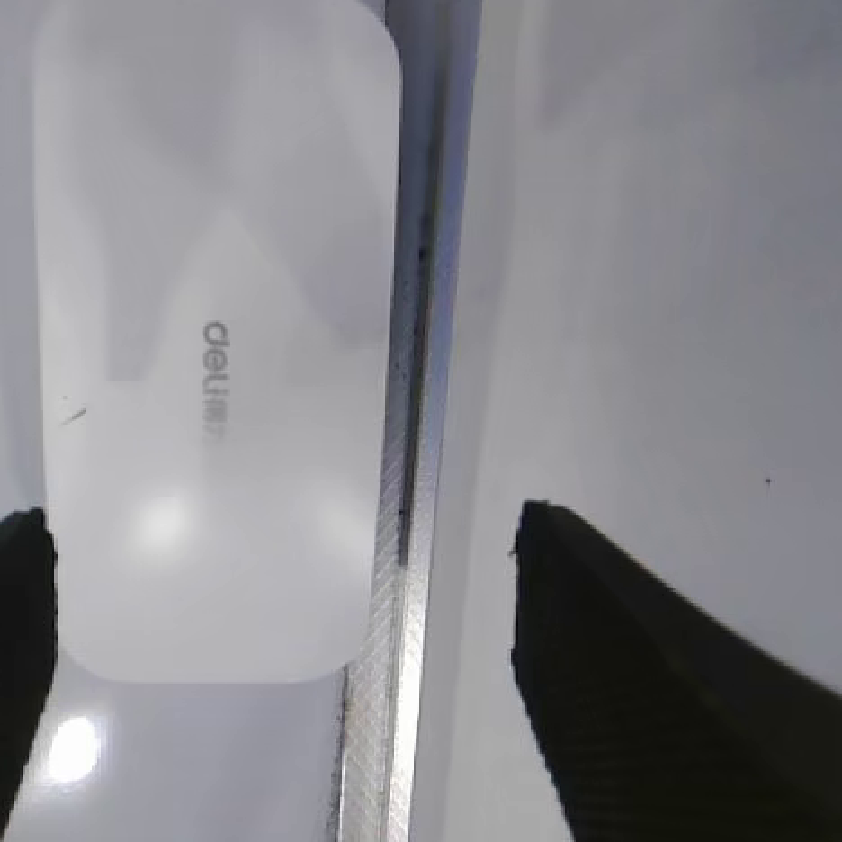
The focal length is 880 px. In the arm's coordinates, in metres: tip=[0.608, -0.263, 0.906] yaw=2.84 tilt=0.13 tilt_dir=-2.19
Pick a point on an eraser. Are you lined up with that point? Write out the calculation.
Eraser: at (216, 339)
Where the gripper would land: (266, 419)
Offset right in the picture ≈ -0.009 m
Offset up in the picture ≈ 0.017 m
Picture right, in the arm's axes = (cos(yaw), sin(yaw)) = (cos(2.84), sin(2.84)) = (-0.955, 0.297)
Picture up, in the arm's axes = (-sin(yaw), cos(yaw)) = (-0.297, -0.955)
Move = offset right * picture right + offset up * picture up = -0.009 * (-0.955, 0.297) + 0.017 * (-0.297, -0.955) = (0.004, -0.019) m
Target = tip + move = (0.608, -0.263) + (0.004, -0.019) = (0.612, -0.282) m
Length of the move = sqrt(0.004^2 + (-0.019)^2) = 0.019 m
Lined up (within 0.02 m)? 0.019 < 0.02, so yes
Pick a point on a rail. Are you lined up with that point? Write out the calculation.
Rail: at (423, 339)
Where the gripper would land: (266, 419)
Offset right in the picture ≈ 0.037 m
Offset up in the picture ≈ 0.009 m
Picture right, in the arm's axes = (cos(yaw), sin(yaw)) = (cos(2.84), sin(2.84)) = (-0.955, 0.297)
Picture up, in the arm's axes = (-sin(yaw), cos(yaw)) = (-0.297, -0.955)
Move = offset right * picture right + offset up * picture up = 0.037 * (-0.955, 0.297) + 0.009 * (-0.297, -0.955) = (-0.038, 0.002) m
Target = tip + move = (0.608, -0.263) + (-0.038, 0.002) = (0.570, -0.261) m
Length of the move = sqrt((-0.038)^2 + 0.002^2) = 0.038 m
Lined up (within 0.02 m)? 0.038 >= 0.02, so no
